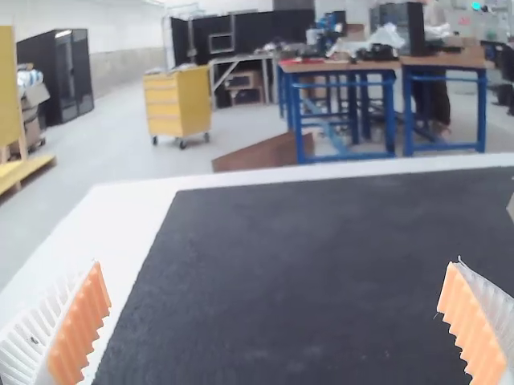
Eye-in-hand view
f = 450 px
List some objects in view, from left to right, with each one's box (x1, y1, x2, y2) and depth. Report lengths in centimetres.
- cardboard box: [10, 117, 41, 154], 528.8 cm
- black server cabinet: [17, 29, 94, 126], 620.4 cm
- cardboard box: [22, 83, 50, 110], 524.1 cm
- black mat: [94, 168, 514, 385], 57.4 cm
- yellow drawer cabinet: [144, 66, 211, 149], 441.4 cm
- brown wooden board: [212, 132, 314, 172], 318.5 cm
- cardboard box: [225, 71, 262, 91], 673.4 cm
- cardboard box: [230, 87, 263, 106], 682.9 cm
- blue workbench: [278, 62, 399, 164], 342.7 cm
- cardboard box: [342, 24, 366, 42], 427.1 cm
- blue workbench: [402, 55, 487, 156], 386.0 cm
- clear plastic bag: [425, 23, 452, 41], 319.1 cm
- cardboard box: [443, 36, 464, 47], 312.4 cm

